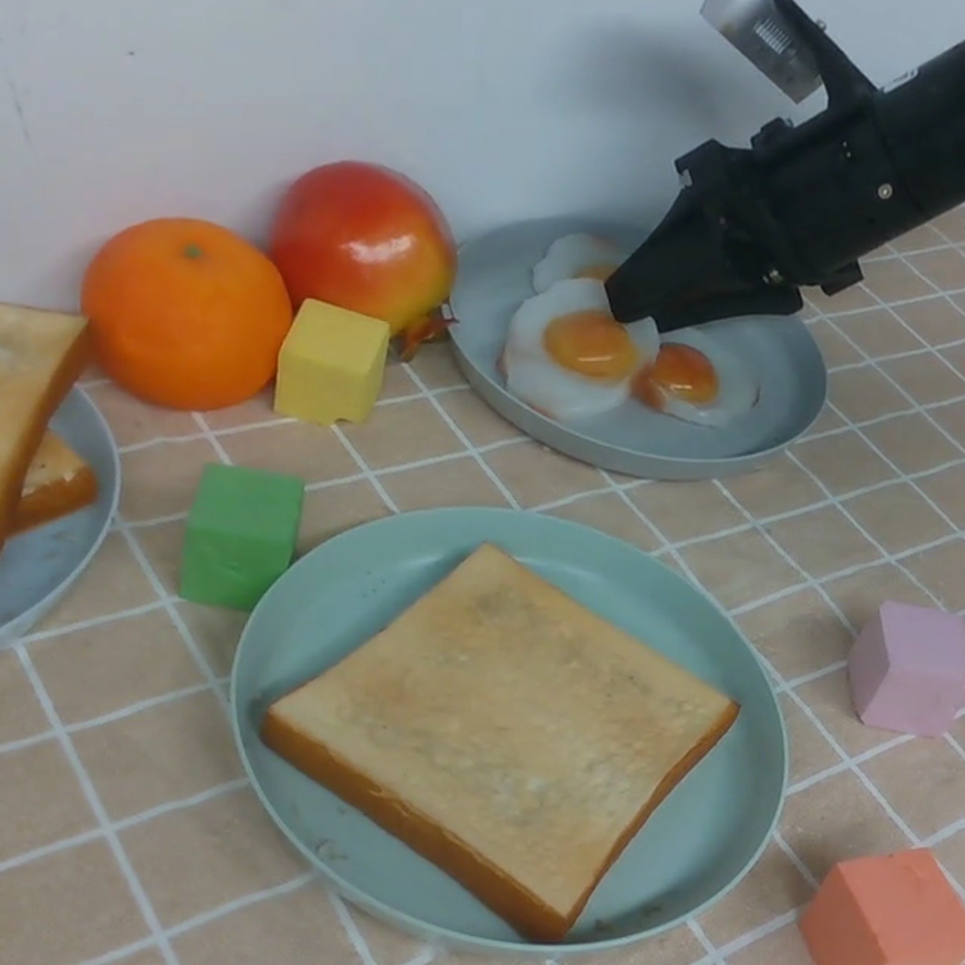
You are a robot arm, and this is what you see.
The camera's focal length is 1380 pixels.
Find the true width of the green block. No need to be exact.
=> 4 cm
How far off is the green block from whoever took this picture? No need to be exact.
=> 49 cm
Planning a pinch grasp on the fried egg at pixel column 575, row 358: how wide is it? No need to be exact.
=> 6 cm
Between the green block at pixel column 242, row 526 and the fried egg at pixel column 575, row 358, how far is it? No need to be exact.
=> 19 cm
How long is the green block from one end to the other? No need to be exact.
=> 5 cm
